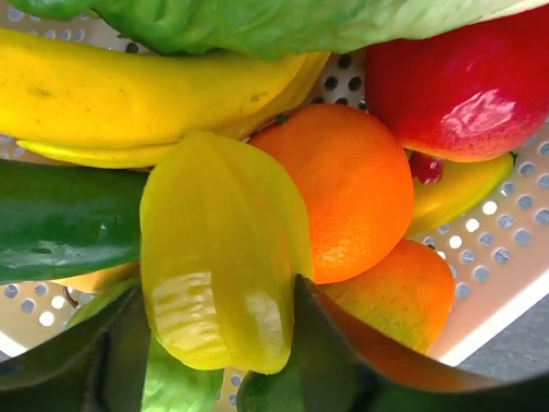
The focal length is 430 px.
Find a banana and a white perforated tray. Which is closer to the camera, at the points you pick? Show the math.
Banana: pixel (90, 87), depth ≈ 10.9 cm
White perforated tray: pixel (510, 265), depth ≈ 18.3 cm
Compare the depths: 10.9 < 18.3
Answer: banana
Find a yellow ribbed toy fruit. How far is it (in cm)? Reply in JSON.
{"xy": [221, 245], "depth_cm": 12.1}
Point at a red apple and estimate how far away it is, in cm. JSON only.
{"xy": [477, 82], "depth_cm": 14.7}
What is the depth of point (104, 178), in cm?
16.0
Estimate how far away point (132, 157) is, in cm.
14.6
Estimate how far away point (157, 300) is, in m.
0.126
